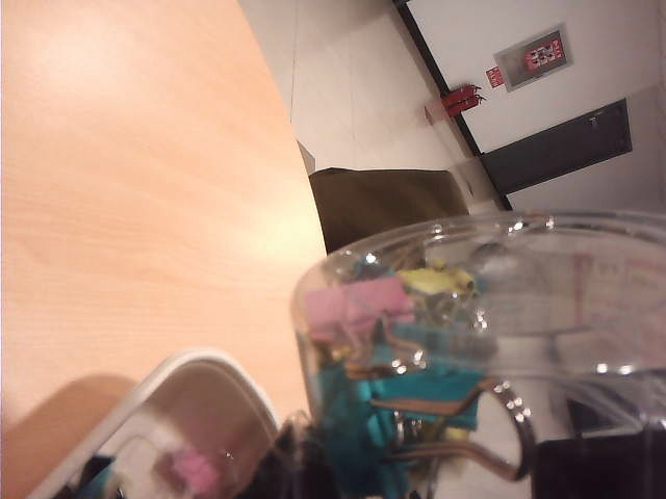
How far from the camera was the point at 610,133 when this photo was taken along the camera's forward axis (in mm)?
4231

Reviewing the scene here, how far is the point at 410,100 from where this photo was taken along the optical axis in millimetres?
3775

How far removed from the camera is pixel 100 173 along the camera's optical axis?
0.260 m

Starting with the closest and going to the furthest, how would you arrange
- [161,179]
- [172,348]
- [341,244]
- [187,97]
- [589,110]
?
[172,348] < [161,179] < [187,97] < [341,244] < [589,110]

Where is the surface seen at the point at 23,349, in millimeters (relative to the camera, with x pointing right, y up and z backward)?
(-134, -42, -200)

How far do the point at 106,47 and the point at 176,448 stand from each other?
0.781 ft

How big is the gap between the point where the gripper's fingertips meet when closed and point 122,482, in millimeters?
168

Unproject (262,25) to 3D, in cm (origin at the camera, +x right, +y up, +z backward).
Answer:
(-33.1, 94.6, -198.9)

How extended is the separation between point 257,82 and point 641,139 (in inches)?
185.95

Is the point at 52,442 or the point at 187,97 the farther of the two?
the point at 187,97

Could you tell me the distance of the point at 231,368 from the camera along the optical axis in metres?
0.230

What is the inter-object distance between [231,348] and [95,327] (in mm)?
95

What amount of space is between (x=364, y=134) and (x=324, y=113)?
0.444 m

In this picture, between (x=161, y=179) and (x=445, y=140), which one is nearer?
(x=161, y=179)

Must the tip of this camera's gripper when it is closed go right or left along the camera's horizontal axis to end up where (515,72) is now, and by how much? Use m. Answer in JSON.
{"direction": "right", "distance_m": 1.533}

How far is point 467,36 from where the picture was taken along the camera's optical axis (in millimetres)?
4092

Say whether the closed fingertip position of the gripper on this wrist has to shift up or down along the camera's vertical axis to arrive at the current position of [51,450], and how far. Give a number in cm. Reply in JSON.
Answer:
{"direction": "down", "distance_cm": 4.6}

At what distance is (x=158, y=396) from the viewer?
0.230 metres

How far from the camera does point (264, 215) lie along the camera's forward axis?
0.387m

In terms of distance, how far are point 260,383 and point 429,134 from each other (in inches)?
152.95

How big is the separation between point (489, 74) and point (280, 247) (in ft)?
14.304

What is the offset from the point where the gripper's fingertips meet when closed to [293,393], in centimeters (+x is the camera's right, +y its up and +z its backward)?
(-2.6, -6.9, -25.8)

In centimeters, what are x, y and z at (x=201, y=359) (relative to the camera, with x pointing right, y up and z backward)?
(-6.5, -5.0, -21.8)

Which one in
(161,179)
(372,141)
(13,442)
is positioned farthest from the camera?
(372,141)

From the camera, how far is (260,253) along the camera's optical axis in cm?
36.8

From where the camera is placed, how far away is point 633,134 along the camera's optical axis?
4194 mm

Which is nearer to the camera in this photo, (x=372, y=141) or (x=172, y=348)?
(x=172, y=348)
